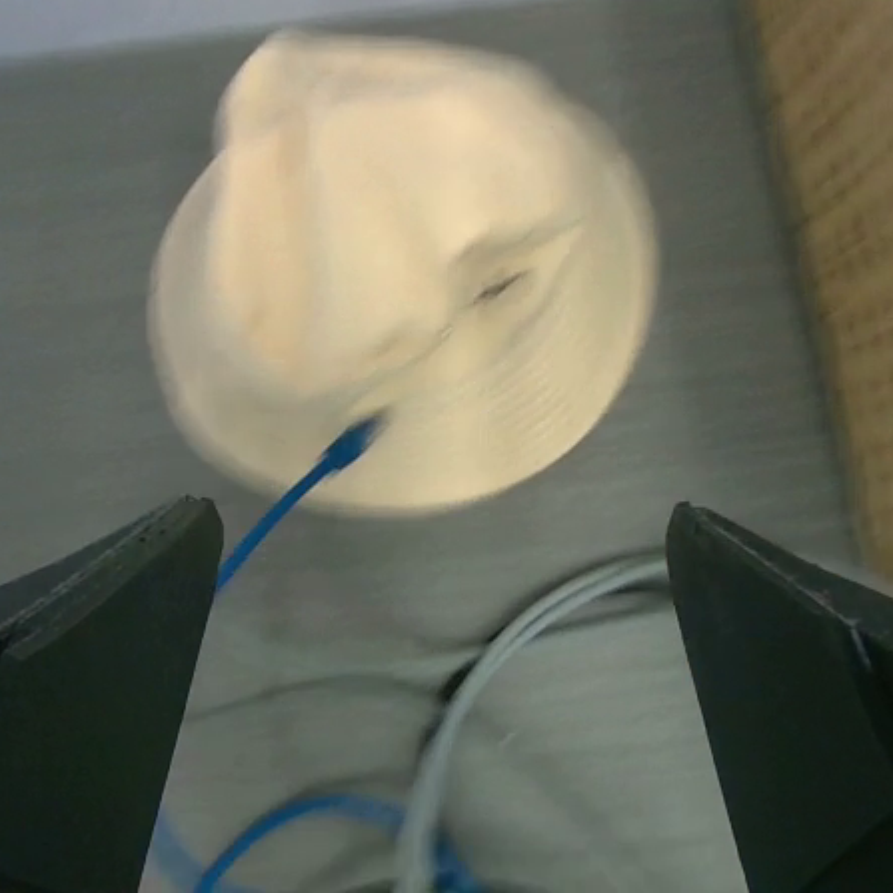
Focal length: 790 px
Q: Robot, how far are your fingertips from the tan bucket hat? (Unit: centimeters) Number only.
A: 17.6
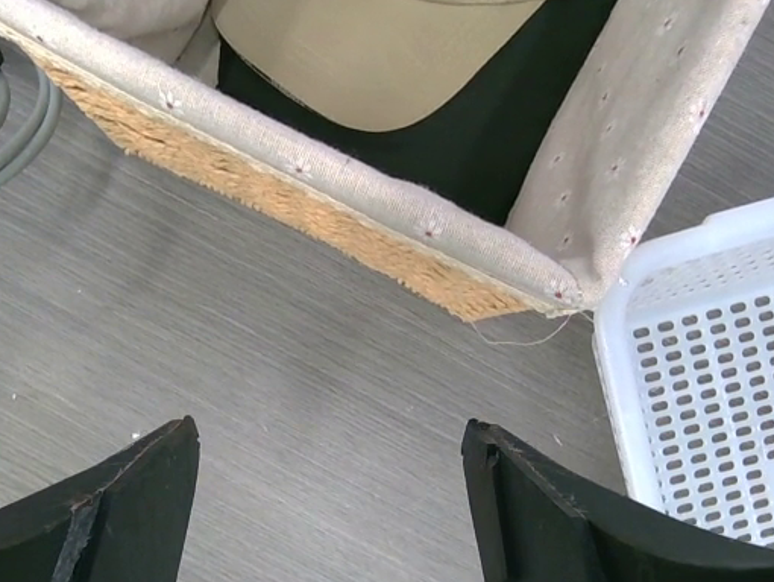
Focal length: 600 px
Q: Robot, how far are your fingertips from the white plastic basket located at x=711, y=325? (Unit: centimeters) Number only.
A: 32.2
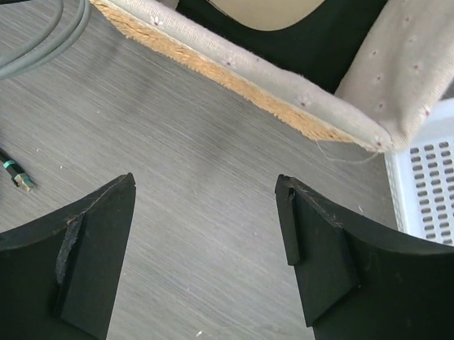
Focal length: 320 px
Q: Robot, how far are your fingertips from the white plastic basket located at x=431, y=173? (Unit: centimeters) Number only.
A: 31.1
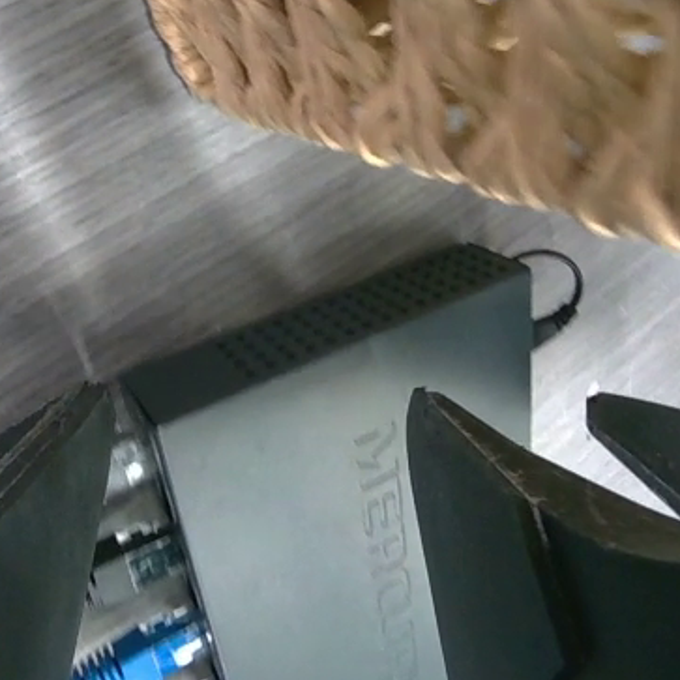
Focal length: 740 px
Q: Robot, how far are your fingertips from the lined wicker basket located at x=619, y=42? (Unit: centimeters) Number only.
A: 10.3
